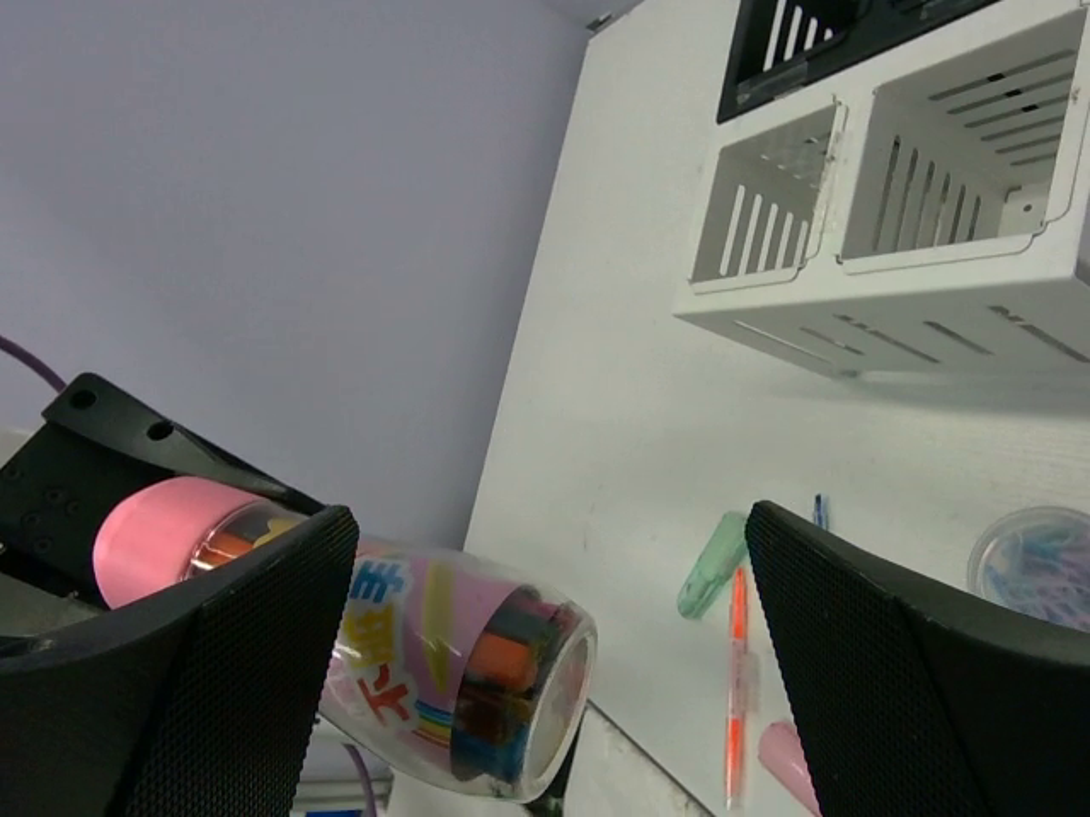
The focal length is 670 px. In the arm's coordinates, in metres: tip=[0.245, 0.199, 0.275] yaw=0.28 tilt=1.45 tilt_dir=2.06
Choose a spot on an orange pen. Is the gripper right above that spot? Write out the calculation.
Orange pen: pixel (740, 622)
Where the gripper would land: (1056, 598)
Gap right in the picture ≈ -0.201 m
Gap up in the picture ≈ 0.024 m, after correcting for the viewing angle (in raw pixels, the point is below the landing spot)
Picture right, in the arm's axes = (cos(yaw), sin(yaw)) = (cos(0.28), sin(0.28)) = (0.961, 0.276)
Picture up, in the arm's axes = (-sin(yaw), cos(yaw)) = (-0.276, 0.961)
Move = gap right × picture right + gap up × picture up = -0.201 × (0.961, 0.276) + 0.024 × (-0.276, 0.961) = (-0.200, -0.032) m
Target = tip + move = (0.245, 0.199) + (-0.200, -0.032) = (0.045, 0.167) m
Distance to move = √((-0.200)² + (-0.032)²) = 0.203 m
Lined up (within 0.02 m)? 0.203 ≥ 0.02, so no
